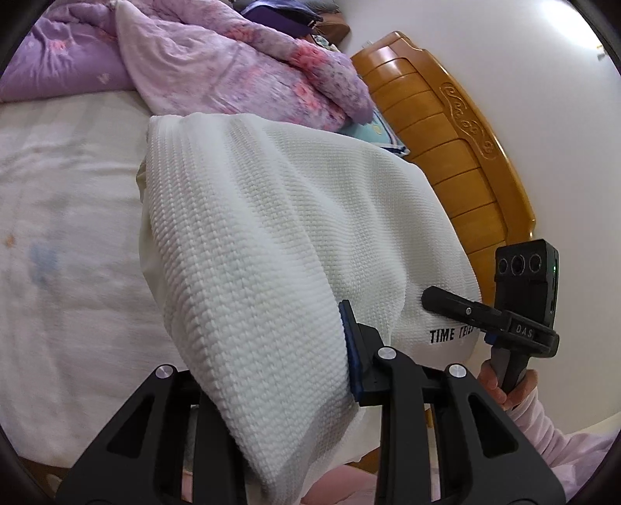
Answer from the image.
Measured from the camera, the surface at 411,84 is 969mm away.
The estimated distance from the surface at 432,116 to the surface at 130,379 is 1426mm.
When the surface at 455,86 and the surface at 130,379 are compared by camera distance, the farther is the surface at 455,86.
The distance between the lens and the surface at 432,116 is 923mm.
